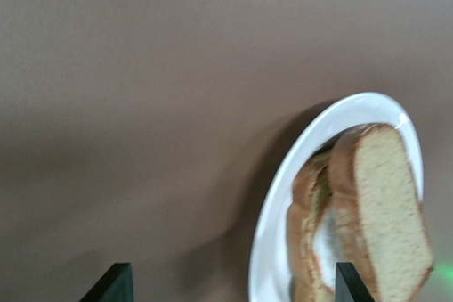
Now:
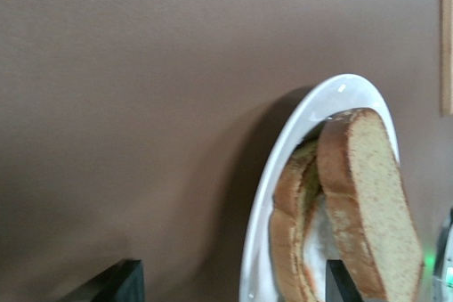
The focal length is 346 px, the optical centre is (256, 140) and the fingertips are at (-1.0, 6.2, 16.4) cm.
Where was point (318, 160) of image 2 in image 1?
[329, 165]
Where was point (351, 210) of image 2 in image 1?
[352, 210]
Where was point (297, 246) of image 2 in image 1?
[308, 235]
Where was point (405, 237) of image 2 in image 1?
[411, 241]
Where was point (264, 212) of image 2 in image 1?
[281, 203]
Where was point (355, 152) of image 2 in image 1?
[362, 162]
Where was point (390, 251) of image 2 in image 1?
[389, 250]
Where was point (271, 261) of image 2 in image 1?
[287, 245]
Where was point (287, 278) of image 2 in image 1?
[298, 260]
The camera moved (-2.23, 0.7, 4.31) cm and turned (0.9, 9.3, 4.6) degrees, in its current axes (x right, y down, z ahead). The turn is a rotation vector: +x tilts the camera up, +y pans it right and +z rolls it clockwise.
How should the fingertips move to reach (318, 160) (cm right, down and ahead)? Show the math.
Match in image 1: (329, 165)
Lens distortion: small
Without the rotation = (329, 165) rotated by (-0.9, -9.3, -4.6) degrees = (274, 166)
Disparity in x = 274 - 318 = -44 px
Pixels from centre = 274 - 256 = 18 px
Depth = (focal length * move right - pixels from centre * move ahead) / disparity = (346 * (-2.23) - 18 * 4.31) / (-44) = (-771.58 - 77.58) / (-44) = -849.16 / (-44) = 19.3 cm
Right of the camera = (x - centre x) * depth / focal length = (318 - 256) * 19.3 / 346 = 3.5 cm
Down from the camera = (y - centre y) * depth / focal length = (160 - 140) * 19.3 / 346 = 1.1 cm
From the fingertips = (right, down, depth) - fingertips = (3.5, 1.1, 19.3) - (-1.0, 6.2, 16.4) = (4.5, -5.1, 2.9) cm
Would the fingertips close on that exact spot? no
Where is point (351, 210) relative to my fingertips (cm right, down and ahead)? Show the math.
Match in image 1: (352, 210)
Lens distortion: small
Without the rotation = (352, 210) rotated by (-0.9, -9.3, -4.6) degrees = (299, 208)
Disparity in x = 299 - 351 = -52 px
Pixels from centre = 299 - 256 = 43 px
Depth = (focal length * move right - pixels from centre * move ahead) / disparity = (346 * (-2.23) - 43 * 4.31) / (-52) = (-771.58 - 185.33) / (-52) = -956.91 / (-52) = 18.4 cm
Right of the camera = (x - centre x) * depth / focal length = (351 - 256) * 18.4 / 346 = 5.1 cm
Down from the camera = (y - centre y) * depth / focal length = (210 - 140) * 18.4 / 346 = 3.7 cm
From the fingertips = (right, down, depth) - fingertips = (5.1, 3.7, 18.4) - (-1.0, 6.2, 16.4) = (6.1, -2.5, 2.0) cm
Would the fingertips close on that exact spot? no
